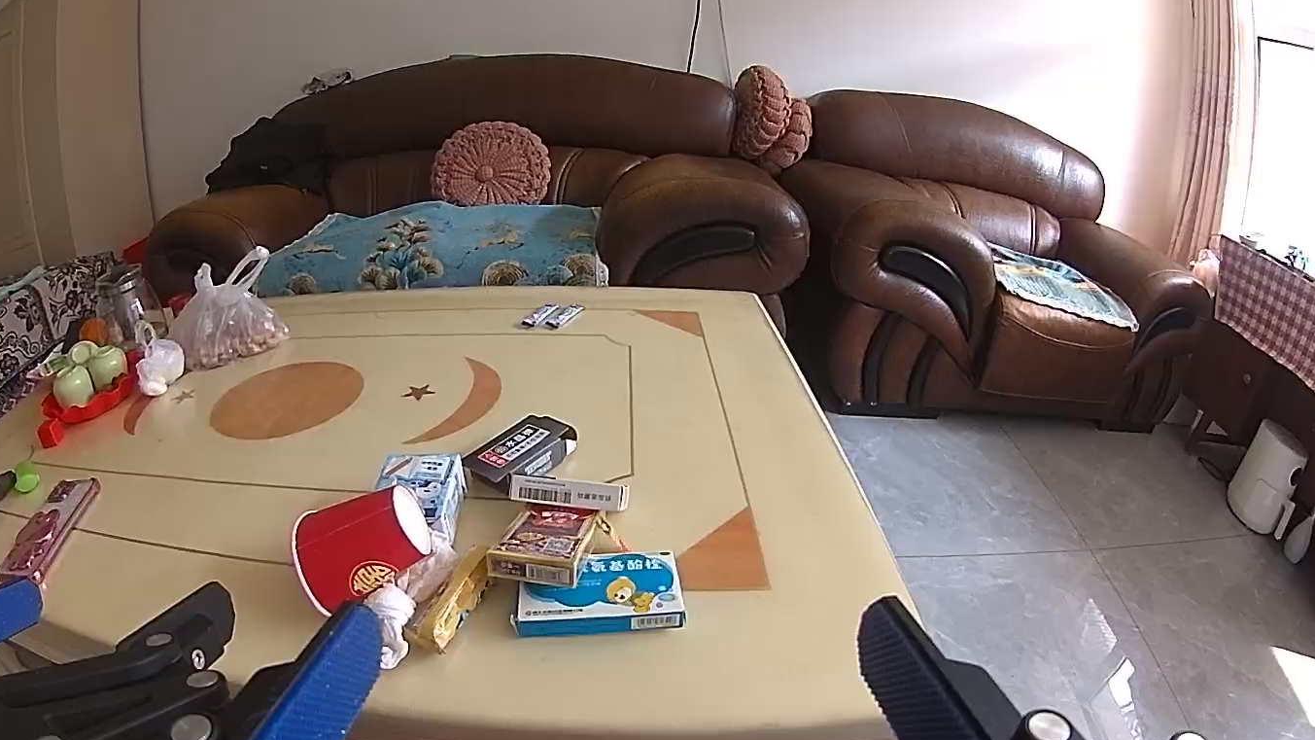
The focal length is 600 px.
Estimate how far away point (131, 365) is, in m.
0.685
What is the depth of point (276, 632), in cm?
37.0
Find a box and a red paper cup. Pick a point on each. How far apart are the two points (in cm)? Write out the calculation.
Box: at (622, 588), depth ≈ 39.7 cm
Red paper cup: at (358, 545), depth ≈ 36.3 cm
Gap across the image ≈ 17.7 cm
Depth gap = 39.7 - 36.3 = 3.4 cm
Total distance = √(gap across the image² + depth gap²) = √(17.7² + 3.4²) = 18.0 cm
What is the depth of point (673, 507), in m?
0.512
